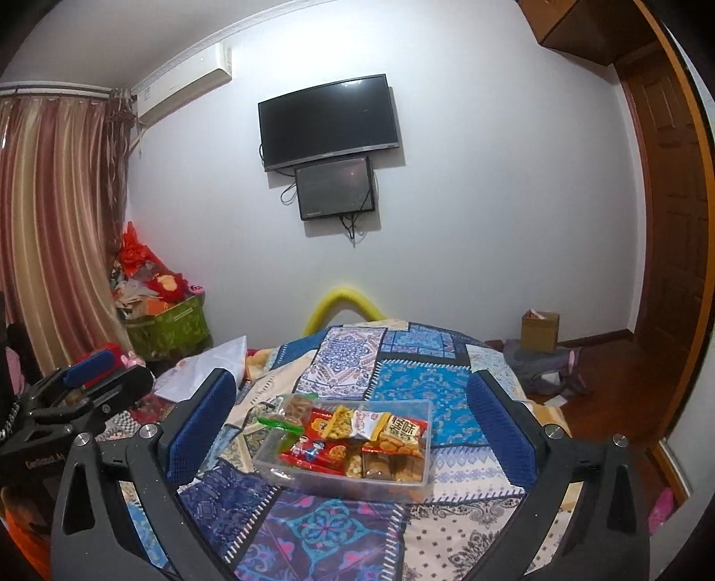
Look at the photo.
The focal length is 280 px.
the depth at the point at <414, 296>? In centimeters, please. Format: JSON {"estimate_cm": 149.2}
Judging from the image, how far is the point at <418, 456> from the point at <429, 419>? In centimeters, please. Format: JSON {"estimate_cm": 6.5}
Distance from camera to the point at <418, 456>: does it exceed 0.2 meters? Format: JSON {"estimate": true}
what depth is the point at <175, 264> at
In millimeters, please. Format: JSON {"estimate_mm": 1697}
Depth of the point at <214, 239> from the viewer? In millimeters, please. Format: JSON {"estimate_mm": 1590}
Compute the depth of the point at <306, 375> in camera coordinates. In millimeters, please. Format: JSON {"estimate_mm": 628}
